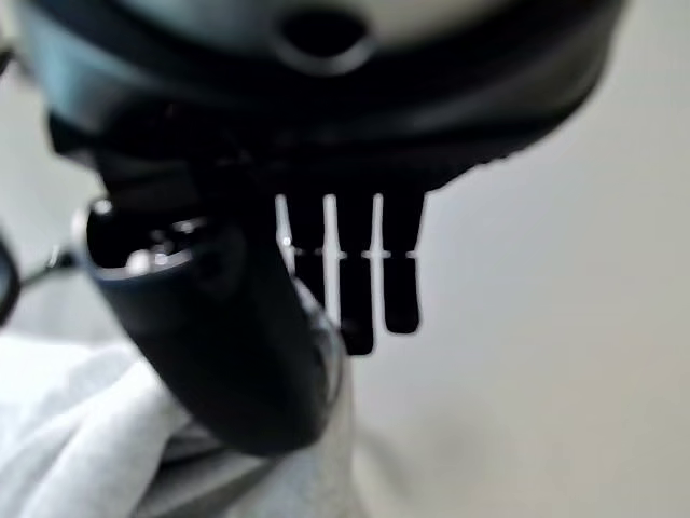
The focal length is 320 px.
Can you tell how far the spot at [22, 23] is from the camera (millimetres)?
38 millimetres
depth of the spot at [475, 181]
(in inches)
13.2 inches
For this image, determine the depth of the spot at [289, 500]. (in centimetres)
11.3 centimetres
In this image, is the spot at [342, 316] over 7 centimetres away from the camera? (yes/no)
yes
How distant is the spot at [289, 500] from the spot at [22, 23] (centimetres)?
13.4 centimetres
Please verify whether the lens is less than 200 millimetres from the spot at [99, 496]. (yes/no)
yes
